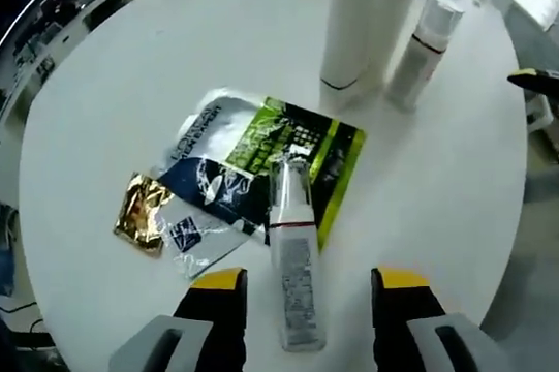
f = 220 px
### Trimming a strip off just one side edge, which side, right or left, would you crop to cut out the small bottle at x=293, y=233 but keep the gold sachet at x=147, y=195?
Right

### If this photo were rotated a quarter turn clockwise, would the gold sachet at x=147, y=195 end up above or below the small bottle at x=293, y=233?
Above

